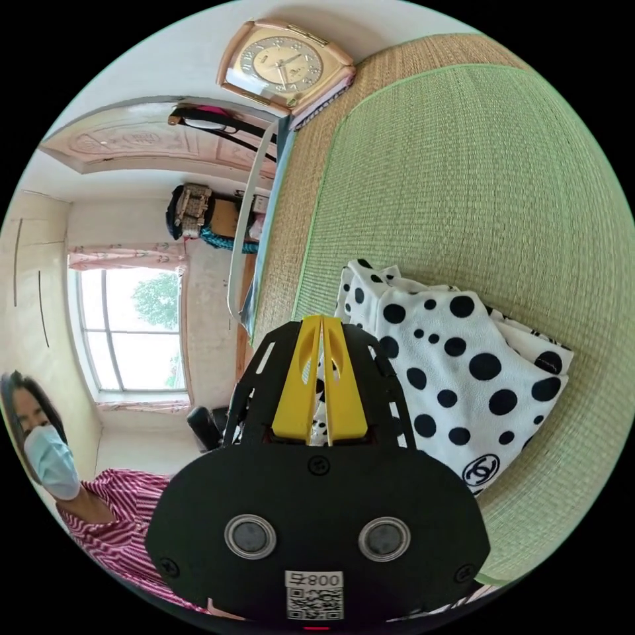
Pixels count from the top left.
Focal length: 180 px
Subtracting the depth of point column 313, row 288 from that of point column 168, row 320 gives 1539 mm.
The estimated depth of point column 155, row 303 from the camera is 1646 mm.
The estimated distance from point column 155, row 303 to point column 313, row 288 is 2313 mm.
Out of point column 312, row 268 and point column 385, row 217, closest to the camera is point column 385, row 217.
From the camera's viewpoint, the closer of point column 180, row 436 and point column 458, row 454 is point column 458, row 454.
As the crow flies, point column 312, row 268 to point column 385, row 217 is 136 mm.
